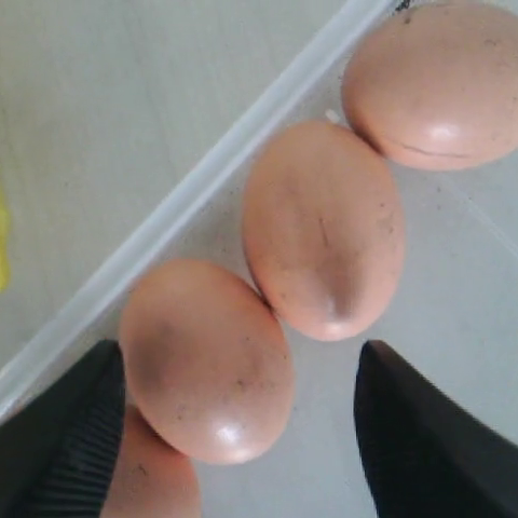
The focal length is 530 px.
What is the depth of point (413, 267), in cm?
17.4
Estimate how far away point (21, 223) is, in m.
0.163
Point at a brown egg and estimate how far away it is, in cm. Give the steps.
Location: (324, 220)
Edge pixels: (323, 122), (323, 340)
Size in pixels = 340 - 122 = 218 px
Physical size ≈ 5.5 cm
Depth = focal length × physical size / size in pixels = 530 × 5.5 / 218 = 13.4 cm
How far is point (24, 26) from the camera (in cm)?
16.1
